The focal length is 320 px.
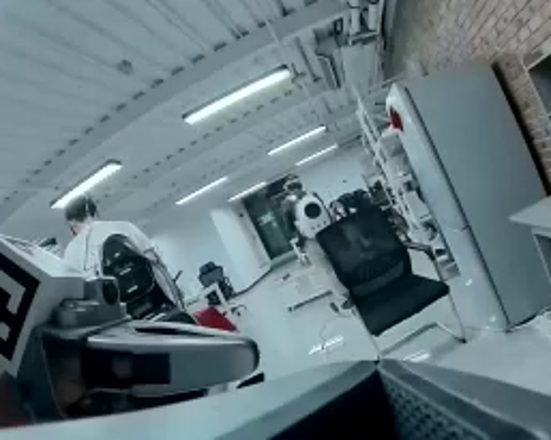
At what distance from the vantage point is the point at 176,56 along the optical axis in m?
2.92

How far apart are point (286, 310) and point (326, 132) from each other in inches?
86.91

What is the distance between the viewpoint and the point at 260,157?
4047 mm

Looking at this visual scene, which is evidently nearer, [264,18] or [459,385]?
[459,385]

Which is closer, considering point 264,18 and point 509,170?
point 509,170

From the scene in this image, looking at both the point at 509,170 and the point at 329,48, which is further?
the point at 329,48

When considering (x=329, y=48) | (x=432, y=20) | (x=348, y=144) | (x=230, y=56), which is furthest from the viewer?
(x=348, y=144)

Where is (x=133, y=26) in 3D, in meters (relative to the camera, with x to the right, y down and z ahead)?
(-1.153, -1.426, 2.312)

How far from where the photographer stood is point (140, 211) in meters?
4.49

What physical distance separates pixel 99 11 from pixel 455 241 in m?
2.81

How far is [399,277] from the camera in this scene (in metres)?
2.01

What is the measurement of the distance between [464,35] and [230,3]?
185.2 centimetres

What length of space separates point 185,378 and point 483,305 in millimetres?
1980

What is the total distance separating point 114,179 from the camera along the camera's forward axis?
4.40m

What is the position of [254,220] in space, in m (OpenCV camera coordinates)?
(-0.266, 0.001, 4.106)

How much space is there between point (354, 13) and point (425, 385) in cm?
307.2

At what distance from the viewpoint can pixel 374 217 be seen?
2066mm

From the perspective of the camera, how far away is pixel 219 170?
4.18 m

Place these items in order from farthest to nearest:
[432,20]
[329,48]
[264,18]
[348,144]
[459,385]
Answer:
[348,144] > [329,48] > [264,18] > [432,20] > [459,385]

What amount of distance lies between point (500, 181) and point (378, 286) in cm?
102.2

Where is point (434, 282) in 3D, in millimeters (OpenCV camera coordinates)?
(900, 376, 1711)

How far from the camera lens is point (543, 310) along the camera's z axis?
4.587 feet

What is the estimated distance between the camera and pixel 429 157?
1.50 metres
